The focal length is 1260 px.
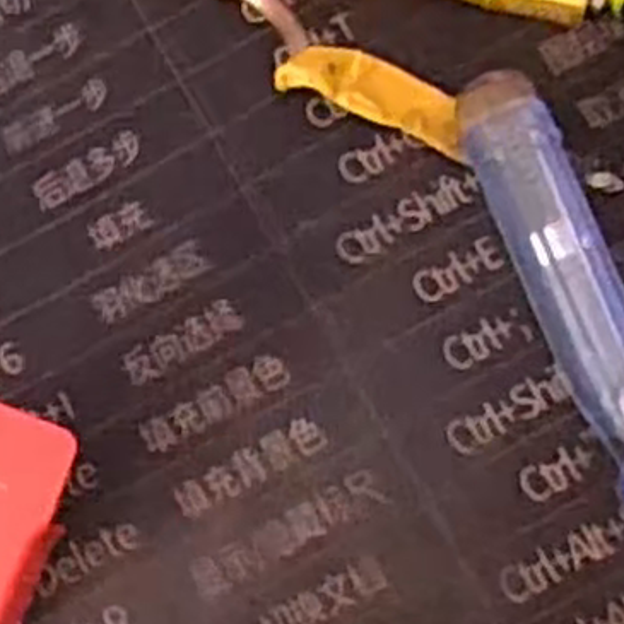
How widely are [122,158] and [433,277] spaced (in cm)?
6.1

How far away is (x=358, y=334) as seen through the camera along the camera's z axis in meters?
0.22

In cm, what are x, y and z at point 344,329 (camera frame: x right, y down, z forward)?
(0.5, 0.3, 21.7)

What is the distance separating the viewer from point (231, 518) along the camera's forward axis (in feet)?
0.69

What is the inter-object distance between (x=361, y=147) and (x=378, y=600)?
79 millimetres

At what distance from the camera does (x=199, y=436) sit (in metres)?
0.21

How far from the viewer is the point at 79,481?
8.40 inches

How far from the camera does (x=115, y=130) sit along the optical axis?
23.4cm

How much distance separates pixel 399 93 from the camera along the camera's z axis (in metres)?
0.22

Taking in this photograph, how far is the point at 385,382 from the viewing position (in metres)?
0.21

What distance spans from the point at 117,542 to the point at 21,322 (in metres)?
0.04

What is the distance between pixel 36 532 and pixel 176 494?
0.082ft

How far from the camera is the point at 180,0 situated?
23.9 centimetres

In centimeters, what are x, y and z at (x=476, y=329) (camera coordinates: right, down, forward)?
(2.8, 0.3, 21.5)

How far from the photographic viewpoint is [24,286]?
0.23 meters

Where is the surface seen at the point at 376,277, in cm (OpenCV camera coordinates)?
(1.1, -0.6, 21.9)

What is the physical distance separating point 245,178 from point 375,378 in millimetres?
43

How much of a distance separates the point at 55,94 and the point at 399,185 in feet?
0.22
